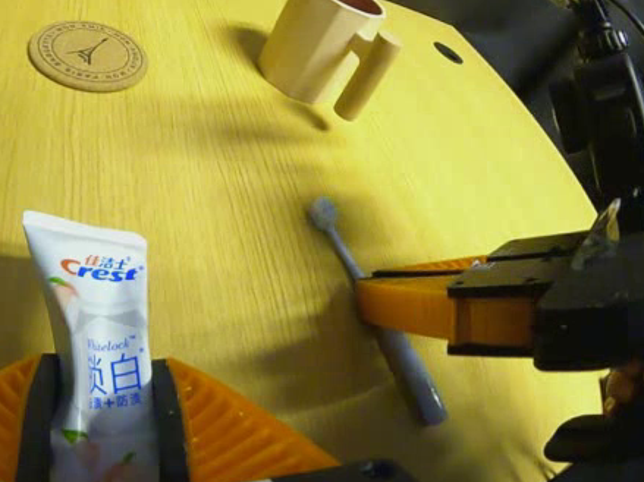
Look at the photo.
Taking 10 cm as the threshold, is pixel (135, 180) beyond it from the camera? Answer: Yes.
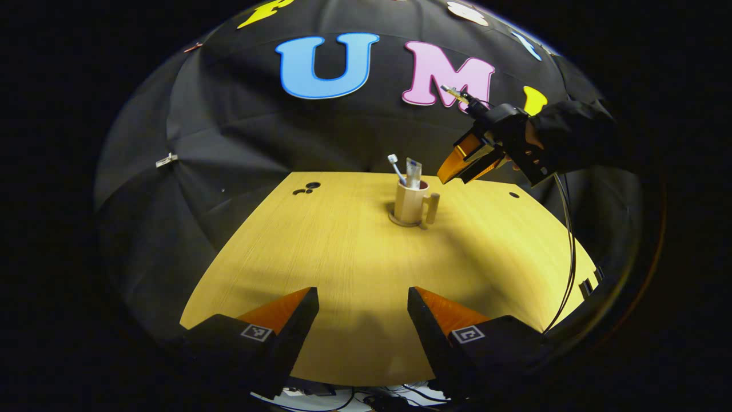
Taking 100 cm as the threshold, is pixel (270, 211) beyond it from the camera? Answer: No.
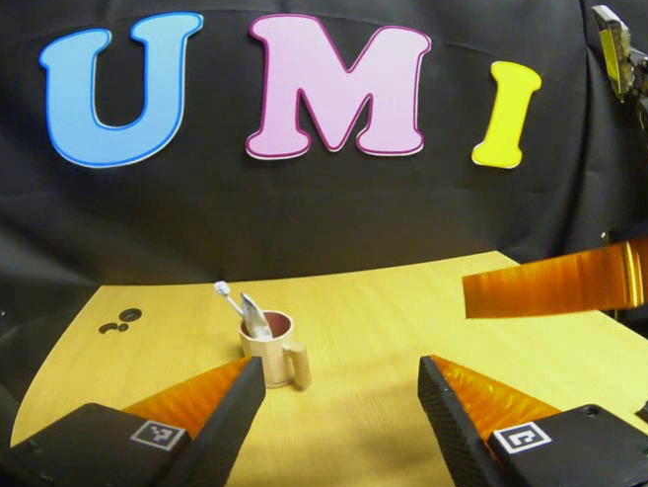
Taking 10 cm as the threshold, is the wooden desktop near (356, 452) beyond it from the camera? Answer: Yes.
